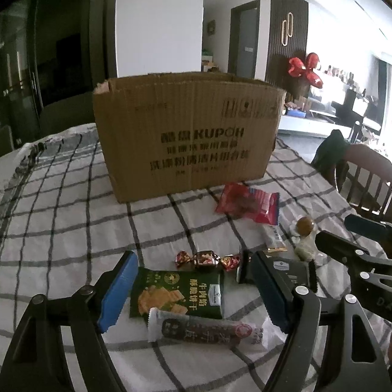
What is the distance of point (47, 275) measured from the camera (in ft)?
0.490

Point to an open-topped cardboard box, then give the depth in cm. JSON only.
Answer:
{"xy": [187, 135], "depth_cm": 20.1}

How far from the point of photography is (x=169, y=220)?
0.223 metres

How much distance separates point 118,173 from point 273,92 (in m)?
0.214

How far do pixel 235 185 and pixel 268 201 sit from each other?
50mm

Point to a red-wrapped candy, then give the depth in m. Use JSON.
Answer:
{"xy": [206, 259], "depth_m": 0.165}

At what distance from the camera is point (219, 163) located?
0.243 m

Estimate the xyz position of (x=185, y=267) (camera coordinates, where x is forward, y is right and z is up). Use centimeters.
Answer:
(17.1, -1.0, -6.9)

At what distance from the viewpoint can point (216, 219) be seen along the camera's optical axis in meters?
0.227

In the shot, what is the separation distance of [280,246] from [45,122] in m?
0.811

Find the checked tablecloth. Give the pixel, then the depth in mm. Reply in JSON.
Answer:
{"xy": [60, 211], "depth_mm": 225}

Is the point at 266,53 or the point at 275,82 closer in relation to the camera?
the point at 266,53

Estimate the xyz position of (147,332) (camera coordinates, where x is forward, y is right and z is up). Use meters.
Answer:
(0.124, -0.041, -0.117)

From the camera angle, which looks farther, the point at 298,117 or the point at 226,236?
the point at 298,117

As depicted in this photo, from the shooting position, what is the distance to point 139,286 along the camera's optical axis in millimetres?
153

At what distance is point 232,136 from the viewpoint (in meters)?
0.219

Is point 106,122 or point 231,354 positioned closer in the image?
point 231,354

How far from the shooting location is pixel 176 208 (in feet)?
0.781

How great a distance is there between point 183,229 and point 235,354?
146 millimetres

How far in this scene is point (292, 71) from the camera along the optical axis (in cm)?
181.2

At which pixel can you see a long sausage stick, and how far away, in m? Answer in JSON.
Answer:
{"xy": [205, 328], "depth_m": 0.117}

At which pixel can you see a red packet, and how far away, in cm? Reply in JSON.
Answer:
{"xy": [247, 203], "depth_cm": 22.7}

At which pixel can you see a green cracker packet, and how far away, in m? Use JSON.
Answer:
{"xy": [178, 292], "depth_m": 0.146}
